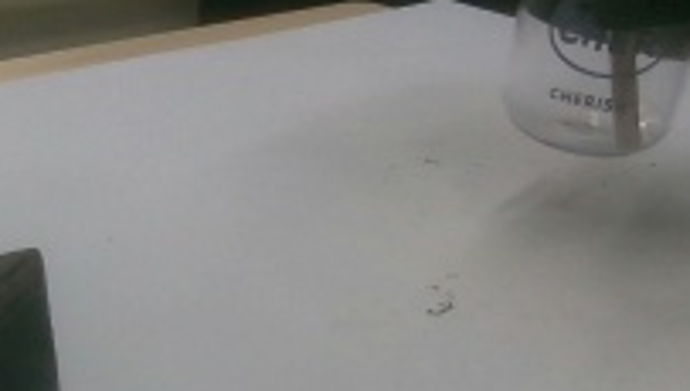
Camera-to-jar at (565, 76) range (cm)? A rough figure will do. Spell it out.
twenty-nine centimetres
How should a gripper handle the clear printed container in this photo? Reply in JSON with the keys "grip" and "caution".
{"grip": "hold it gently but firmly around its sides", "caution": "avoid squeezing hard or knocking it, as it may be breakable, and keep it upright in case anything inside spills"}
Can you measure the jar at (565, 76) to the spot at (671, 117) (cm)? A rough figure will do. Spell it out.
five centimetres
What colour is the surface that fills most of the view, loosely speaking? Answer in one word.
White
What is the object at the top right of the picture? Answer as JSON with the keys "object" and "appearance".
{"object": "jar or bottle", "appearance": "transparent, with dark printed lettering and a dark top"}
